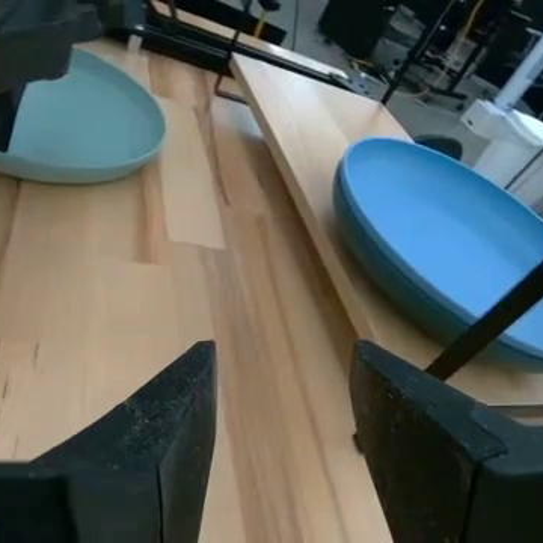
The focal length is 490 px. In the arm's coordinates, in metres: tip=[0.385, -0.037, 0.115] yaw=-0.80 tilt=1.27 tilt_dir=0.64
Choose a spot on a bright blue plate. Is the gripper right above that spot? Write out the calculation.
Bright blue plate: pixel (472, 240)
Spot straight below the gripper: below the picture
Error right in the picture ~ 0.199 m
Error up in the picture ~ 0.226 m
Picture right, in the arm's axes = (cos(yaw), sin(yaw)) = (cos(-0.80), sin(-0.80)) = (0.697, -0.717)
Picture up, in the arm's axes = (-sin(yaw), cos(yaw)) = (0.717, 0.697)
Move = error right * picture right + error up * picture up = 0.199 * (0.697, -0.717) + 0.226 * (0.717, 0.697) = (0.301, 0.015) m
New position = tip + move = (0.385, -0.037) + (0.301, 0.015) = (0.686, -0.022) m
Length of the move = sqrt(0.301**2 + 0.015**2) = 0.301 m
Lined up (within 0.02 m)? 0.301 >= 0.02, so no
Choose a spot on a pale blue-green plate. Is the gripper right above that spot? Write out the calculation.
Pale blue-green plate: pixel (58, 122)
Spot straight below the gripper: below the picture
Error right in the picture ~ -0.114 m
Error up in the picture ~ 0.283 m
Picture right, in the arm's axes = (cos(yaw), sin(yaw)) = (cos(-0.80), sin(-0.80)) = (0.697, -0.717)
Picture up, in the arm's axes = (-sin(yaw), cos(yaw)) = (0.717, 0.697)
Move = error right * picture right + error up * picture up = -0.114 * (0.697, -0.717) + 0.283 * (0.717, 0.697) = (0.123, 0.279) m
New position = tip + move = (0.385, -0.037) + (0.123, 0.279) = (0.508, 0.242) m
Length of the move = sqrt(0.123**2 + 0.279**2) = 0.305 m
Lined up (within 0.02 m)? 0.305 >= 0.02, so no
